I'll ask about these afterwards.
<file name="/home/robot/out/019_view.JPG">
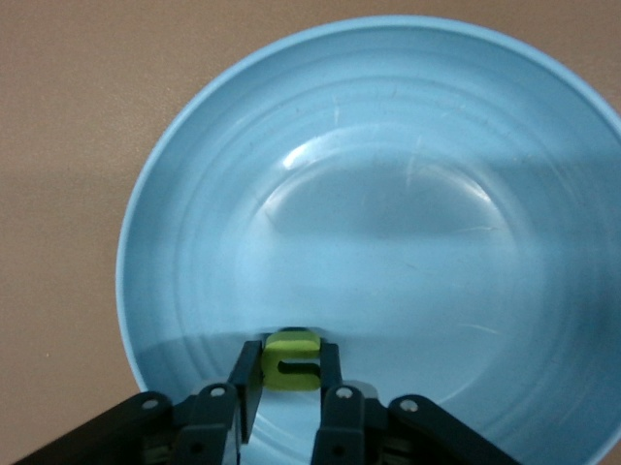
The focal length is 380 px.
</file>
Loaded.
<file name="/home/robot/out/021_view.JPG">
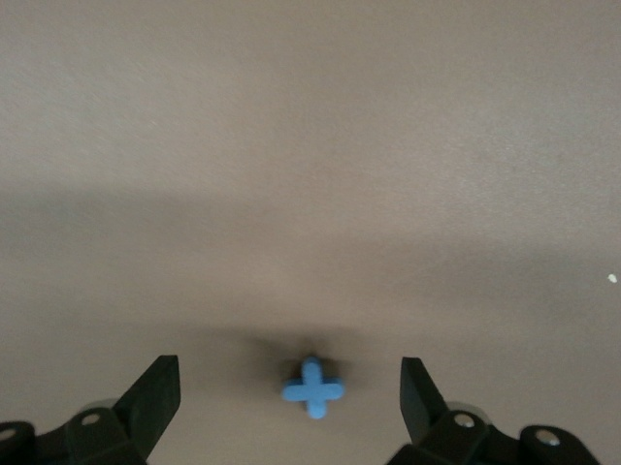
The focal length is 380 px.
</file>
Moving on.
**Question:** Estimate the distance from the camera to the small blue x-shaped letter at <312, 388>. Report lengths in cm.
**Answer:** 18.4

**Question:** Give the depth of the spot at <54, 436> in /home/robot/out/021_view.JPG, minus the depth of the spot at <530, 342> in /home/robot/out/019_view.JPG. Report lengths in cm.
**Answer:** -5.1

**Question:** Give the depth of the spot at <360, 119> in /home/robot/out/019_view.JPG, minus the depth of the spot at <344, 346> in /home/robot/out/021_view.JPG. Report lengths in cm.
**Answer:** -4.5

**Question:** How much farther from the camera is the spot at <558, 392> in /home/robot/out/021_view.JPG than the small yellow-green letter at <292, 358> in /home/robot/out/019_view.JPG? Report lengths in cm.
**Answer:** 4.1

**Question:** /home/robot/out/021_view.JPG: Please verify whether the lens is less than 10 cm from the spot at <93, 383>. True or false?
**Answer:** false

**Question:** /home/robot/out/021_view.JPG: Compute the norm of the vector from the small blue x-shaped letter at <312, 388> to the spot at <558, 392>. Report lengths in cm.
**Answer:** 13.0

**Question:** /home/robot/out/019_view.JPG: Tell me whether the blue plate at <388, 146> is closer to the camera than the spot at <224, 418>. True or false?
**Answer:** false

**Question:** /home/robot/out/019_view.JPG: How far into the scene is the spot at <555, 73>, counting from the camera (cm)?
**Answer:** 12.0

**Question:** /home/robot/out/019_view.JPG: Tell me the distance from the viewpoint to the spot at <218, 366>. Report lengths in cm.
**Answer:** 16.5

